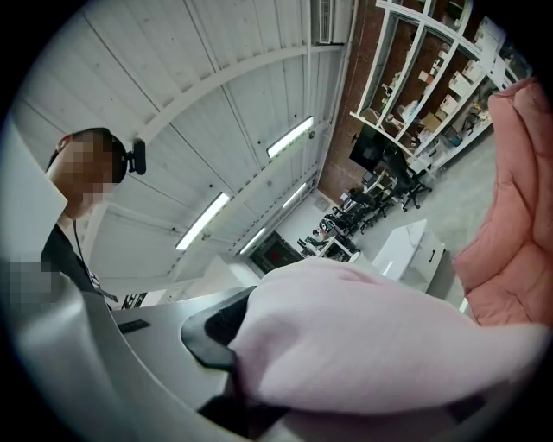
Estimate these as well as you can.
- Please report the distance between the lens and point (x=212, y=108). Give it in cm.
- 128 centimetres
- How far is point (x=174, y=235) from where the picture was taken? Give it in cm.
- 221 centimetres
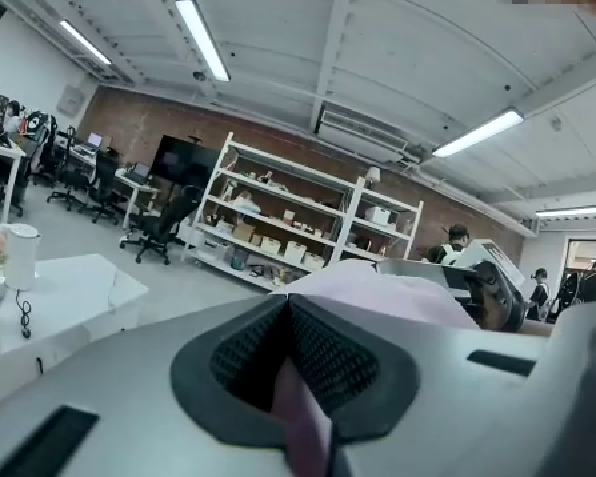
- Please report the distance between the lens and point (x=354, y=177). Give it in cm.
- 355 centimetres
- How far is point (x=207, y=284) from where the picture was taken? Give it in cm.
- 259 centimetres
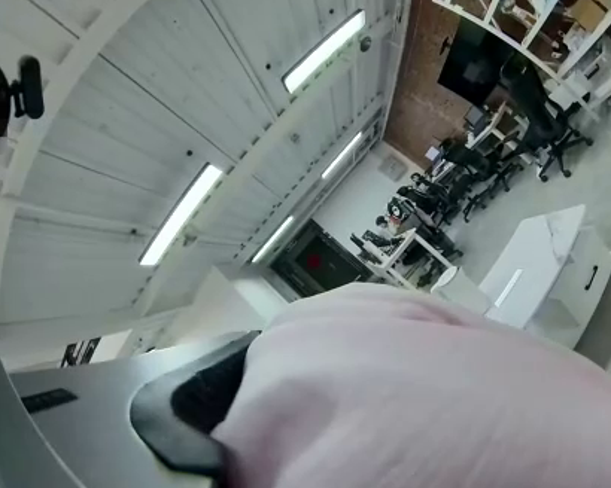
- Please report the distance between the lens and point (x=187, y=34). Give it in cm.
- 116 centimetres
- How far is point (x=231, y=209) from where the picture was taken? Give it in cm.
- 349 centimetres
